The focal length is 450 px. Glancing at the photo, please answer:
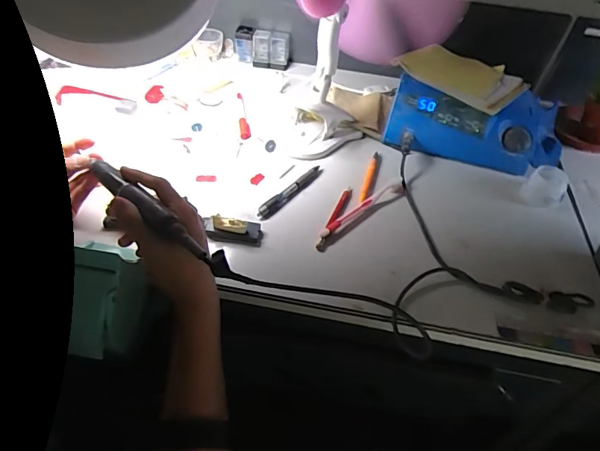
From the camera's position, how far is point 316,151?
0.681 meters

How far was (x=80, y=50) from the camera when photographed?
45.9 centimetres

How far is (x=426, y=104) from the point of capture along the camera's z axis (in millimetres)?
680

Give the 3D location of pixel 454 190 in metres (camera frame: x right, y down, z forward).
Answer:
(0.225, -0.052, 0.653)

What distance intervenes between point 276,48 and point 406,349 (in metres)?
0.641

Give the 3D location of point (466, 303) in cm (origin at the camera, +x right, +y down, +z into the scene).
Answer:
(18.7, 8.7, 50.2)

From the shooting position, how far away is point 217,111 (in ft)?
2.505

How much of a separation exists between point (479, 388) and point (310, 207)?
0.318 metres

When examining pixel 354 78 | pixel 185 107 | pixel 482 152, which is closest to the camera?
pixel 482 152

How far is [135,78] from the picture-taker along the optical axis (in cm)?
84.2

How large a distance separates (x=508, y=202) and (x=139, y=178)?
0.494 metres

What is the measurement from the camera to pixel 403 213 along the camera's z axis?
607 mm

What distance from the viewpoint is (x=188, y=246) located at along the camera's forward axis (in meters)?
0.433

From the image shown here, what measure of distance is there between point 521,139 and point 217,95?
19.60 inches

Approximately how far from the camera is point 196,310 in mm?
445

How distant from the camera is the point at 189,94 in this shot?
31.02 inches

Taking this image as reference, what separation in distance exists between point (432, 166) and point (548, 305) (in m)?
0.269

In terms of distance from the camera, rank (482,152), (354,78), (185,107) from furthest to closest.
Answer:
1. (354,78)
2. (185,107)
3. (482,152)

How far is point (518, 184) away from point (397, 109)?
8.28 inches

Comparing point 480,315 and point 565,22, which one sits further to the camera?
point 565,22

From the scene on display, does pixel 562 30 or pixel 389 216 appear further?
pixel 562 30

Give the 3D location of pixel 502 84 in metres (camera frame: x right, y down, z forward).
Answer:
(0.321, -0.224, 0.711)

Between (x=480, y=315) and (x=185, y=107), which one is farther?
(x=185, y=107)
